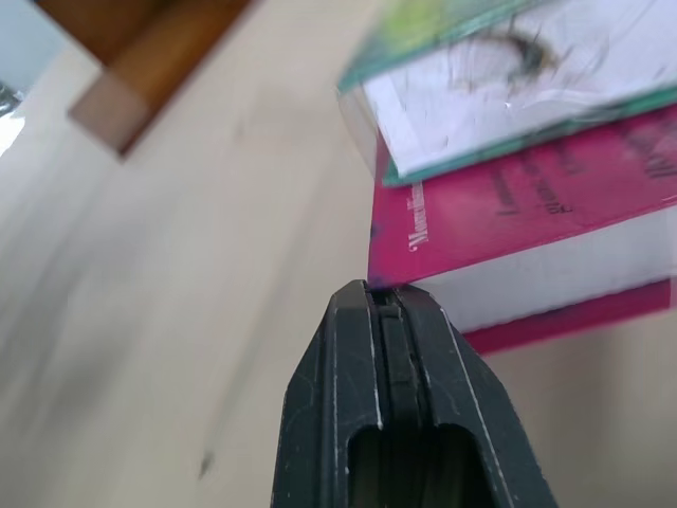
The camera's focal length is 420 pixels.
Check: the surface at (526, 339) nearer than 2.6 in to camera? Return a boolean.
False

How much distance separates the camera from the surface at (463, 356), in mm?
66 mm

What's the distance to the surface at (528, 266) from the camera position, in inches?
3.5 in

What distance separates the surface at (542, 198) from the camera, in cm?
9.3 cm

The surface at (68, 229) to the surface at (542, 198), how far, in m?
0.358 m

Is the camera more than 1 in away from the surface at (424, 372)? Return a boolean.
True

